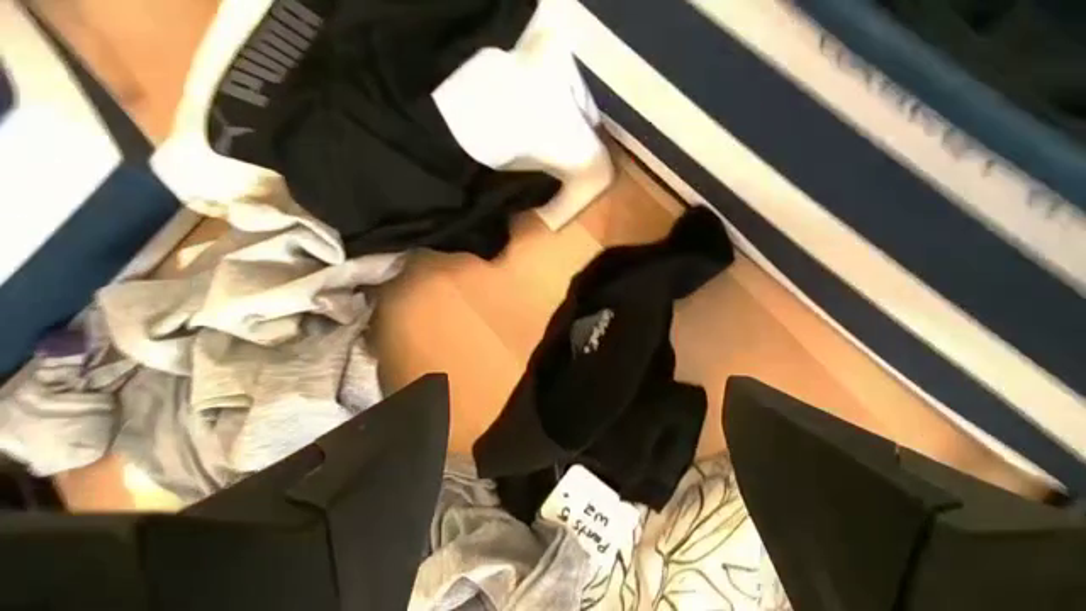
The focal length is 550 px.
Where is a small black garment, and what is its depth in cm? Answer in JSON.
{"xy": [601, 413], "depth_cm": 27.7}
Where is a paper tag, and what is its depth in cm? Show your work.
Position in the image: (586, 508)
Edges: (555, 489), (622, 541)
Apparent size = √((622 - 555)² + (541 - 489)²) = 85 px
Physical size ≈ 5.0 cm
Distance = focal length × physical size / apparent size = 550 × 5.0 / 85 = 32.4 cm
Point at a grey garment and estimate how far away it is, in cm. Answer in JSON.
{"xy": [506, 582], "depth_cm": 29.5}
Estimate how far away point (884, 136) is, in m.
0.13
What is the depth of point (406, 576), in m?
0.08
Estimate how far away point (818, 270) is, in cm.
25.8
